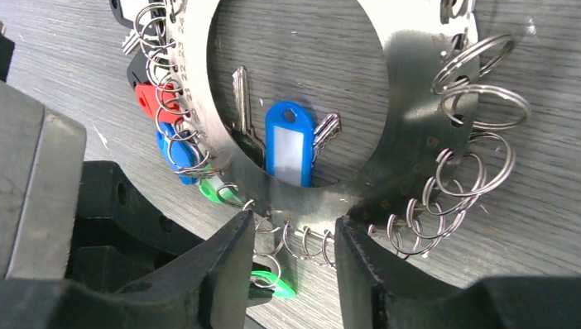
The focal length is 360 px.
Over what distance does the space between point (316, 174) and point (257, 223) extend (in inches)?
2.11

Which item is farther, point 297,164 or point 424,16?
point 297,164

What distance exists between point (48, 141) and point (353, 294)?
0.08 meters

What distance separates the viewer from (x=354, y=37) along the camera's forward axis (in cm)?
12.1

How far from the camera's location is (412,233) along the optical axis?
0.444 ft

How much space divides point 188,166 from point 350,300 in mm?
121

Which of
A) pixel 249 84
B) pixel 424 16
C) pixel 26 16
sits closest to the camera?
pixel 424 16

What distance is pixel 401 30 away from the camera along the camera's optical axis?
0.11 metres

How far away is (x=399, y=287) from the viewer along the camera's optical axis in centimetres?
7.2

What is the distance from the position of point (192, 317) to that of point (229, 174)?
0.12 m

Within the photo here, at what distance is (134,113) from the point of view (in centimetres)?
24.5

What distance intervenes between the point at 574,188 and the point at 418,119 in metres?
0.05

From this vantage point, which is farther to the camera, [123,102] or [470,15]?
[123,102]

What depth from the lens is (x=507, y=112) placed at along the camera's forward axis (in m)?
0.10

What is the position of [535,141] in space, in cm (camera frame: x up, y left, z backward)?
(0.6, -6.9, -9.8)

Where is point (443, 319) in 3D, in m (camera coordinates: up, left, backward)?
(-0.020, -0.020, -0.046)

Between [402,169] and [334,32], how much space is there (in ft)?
0.17

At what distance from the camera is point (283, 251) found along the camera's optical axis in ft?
0.65

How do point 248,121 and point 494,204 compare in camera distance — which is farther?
point 248,121

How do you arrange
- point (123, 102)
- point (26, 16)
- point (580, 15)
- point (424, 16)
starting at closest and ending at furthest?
point (580, 15) → point (424, 16) → point (123, 102) → point (26, 16)

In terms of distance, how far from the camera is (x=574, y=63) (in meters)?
0.09

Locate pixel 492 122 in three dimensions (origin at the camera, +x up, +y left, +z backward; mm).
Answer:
(12, -59, -103)

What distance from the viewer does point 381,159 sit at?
12.7 centimetres
